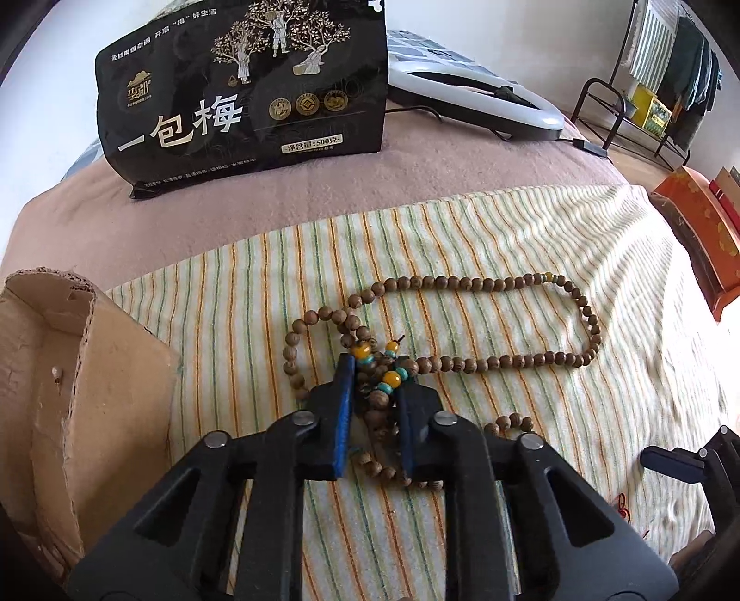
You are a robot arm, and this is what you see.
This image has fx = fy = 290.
1. Is the point at (309, 50) out past 0.096 m from the camera? Return JSON.
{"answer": true}
2. How far into the scene is the point at (436, 56), counting from the camera? Measure in metres. No need to be exact. Return JSON.
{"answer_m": 0.55}
3. depth of the point at (541, 162)
Measure in metres. No need to be exact. Return JSON.
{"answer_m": 0.23}
4. Depth reading at the point at (559, 375)? Measure in metres. No need to be exact. Return JSON.
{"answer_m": 0.12}
5. How far does the point at (167, 325) lie from the point of view of this shot? Measure in metres. No need to be exact. Return JSON.
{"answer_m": 0.12}
6. How much more distant than the point at (483, 179) is the point at (427, 119)? Measure in metres. No need to be exact. Return JSON.
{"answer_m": 0.05}
7. What's the length of the vector from the point at (483, 179) to the point at (427, 119)? Measure in metres. No need to be exact. Return JSON.
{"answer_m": 0.11}
